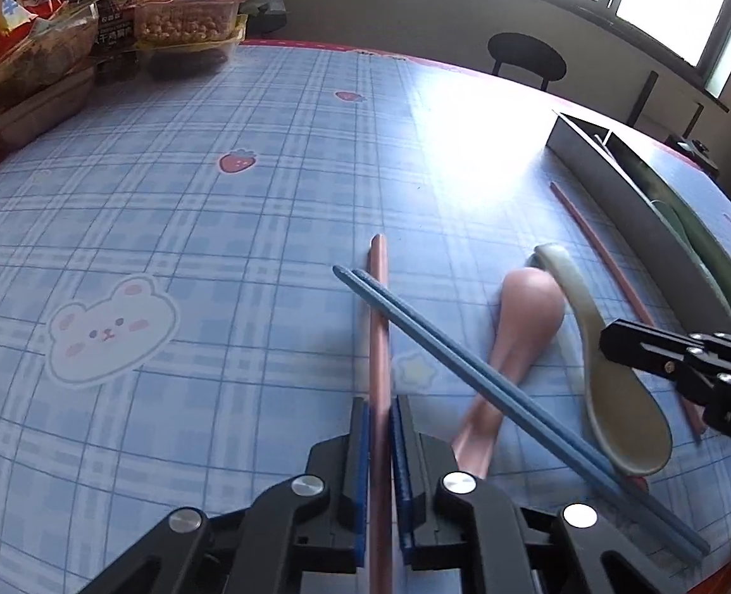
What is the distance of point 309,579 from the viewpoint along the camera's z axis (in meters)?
0.098

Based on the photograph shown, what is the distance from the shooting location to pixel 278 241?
192 millimetres

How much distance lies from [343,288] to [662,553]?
199 millimetres

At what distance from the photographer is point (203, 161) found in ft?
0.759

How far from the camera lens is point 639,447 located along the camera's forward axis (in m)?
0.127

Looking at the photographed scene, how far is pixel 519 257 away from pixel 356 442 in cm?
16.8

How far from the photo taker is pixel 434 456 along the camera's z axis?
8.9cm

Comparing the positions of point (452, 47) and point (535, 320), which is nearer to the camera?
point (535, 320)

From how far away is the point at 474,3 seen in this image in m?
0.936

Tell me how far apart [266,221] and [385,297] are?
85 mm

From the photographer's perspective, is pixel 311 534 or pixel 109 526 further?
pixel 109 526

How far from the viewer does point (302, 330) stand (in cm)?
16.1

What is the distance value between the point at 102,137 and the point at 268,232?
0.646ft

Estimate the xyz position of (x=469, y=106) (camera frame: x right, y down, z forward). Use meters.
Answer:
(0.112, -0.210, 0.381)

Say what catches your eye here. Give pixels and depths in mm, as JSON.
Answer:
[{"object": "pink chopstick", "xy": [378, 321], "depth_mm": 150}, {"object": "blue checked tablecloth", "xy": [156, 213], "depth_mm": 193}, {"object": "pink spoon", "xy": [510, 327], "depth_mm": 168}]

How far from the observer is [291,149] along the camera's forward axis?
25.4cm

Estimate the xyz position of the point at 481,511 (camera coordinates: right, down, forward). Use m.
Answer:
(0.022, 0.042, 0.065)

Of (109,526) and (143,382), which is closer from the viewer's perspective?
(109,526)
